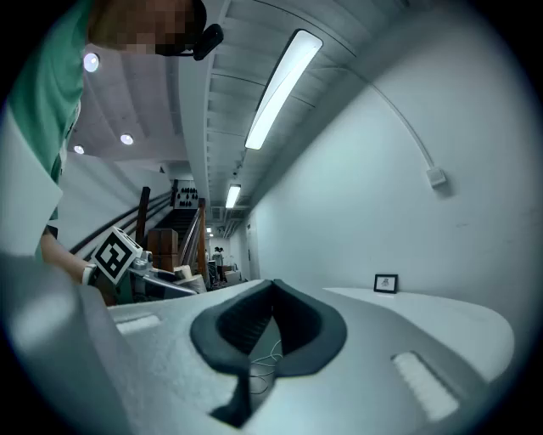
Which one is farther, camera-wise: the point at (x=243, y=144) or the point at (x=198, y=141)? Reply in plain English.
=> Of the pair the point at (x=243, y=144) and the point at (x=198, y=141), the one farther out is the point at (x=243, y=144).
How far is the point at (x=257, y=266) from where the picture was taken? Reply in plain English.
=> The point at (x=257, y=266) has a depth from the camera of 9.9 feet.
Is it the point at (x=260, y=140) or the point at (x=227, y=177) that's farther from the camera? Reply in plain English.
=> In this photo, of the point at (x=260, y=140) and the point at (x=227, y=177), the more distant one is the point at (x=227, y=177).
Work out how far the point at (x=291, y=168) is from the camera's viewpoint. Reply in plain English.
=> The point at (x=291, y=168) has a depth from the camera of 5.6 feet.
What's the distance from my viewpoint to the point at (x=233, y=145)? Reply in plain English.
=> The point at (x=233, y=145) is at a depth of 5.6 feet.
